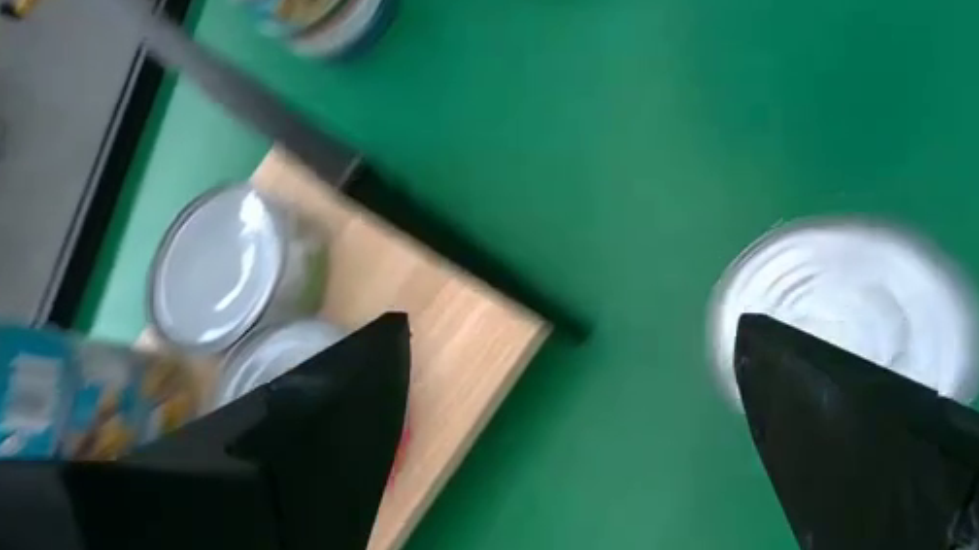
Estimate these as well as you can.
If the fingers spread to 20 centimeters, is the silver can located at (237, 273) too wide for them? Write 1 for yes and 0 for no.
0
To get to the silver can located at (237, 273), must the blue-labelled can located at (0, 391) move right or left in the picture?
right
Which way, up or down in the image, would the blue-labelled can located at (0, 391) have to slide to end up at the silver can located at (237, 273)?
up
